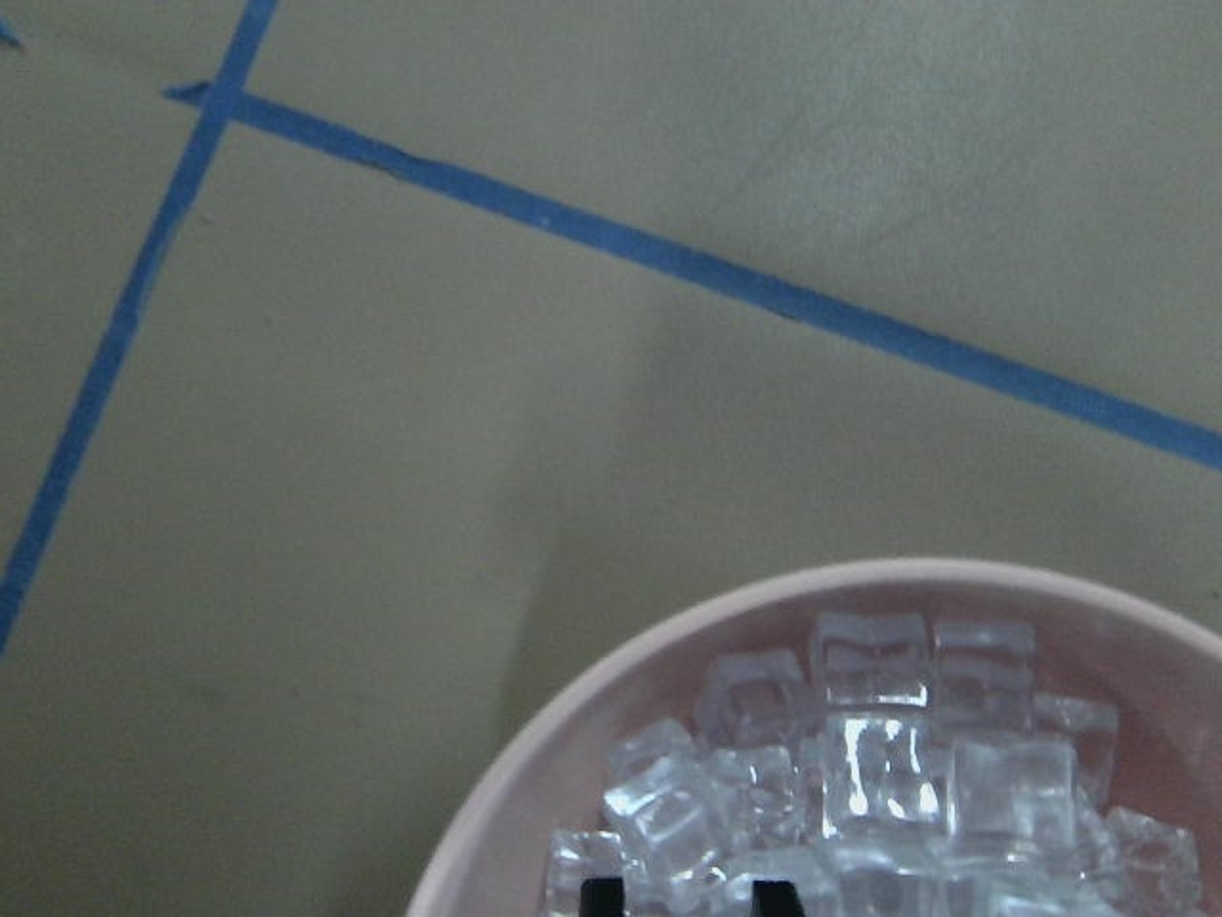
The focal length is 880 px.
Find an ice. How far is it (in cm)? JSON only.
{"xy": [867, 658], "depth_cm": 19.6}
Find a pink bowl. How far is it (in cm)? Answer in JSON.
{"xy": [1110, 644], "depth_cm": 17.4}
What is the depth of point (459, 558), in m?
0.27
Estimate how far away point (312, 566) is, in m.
0.27
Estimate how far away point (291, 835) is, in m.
0.26
